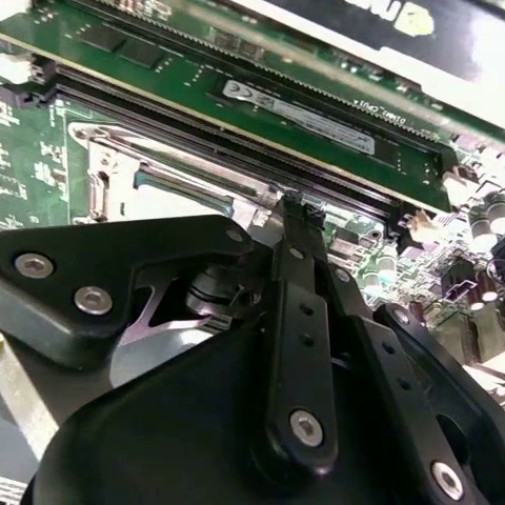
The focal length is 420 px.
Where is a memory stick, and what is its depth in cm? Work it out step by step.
Pixel: (274, 105)
Edge pixels: (47, 21), (442, 182)
Apparent span = sqrt((442 - 47)^2 + (182 - 21)^2) = 427 px
Real span: about 12.3 cm
Distance from the camera = focal length * real span / apparent span = 420 * 12.3 / 427 = 12.1 cm
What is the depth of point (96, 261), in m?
0.080
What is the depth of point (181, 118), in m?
0.148
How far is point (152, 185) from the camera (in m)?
0.167
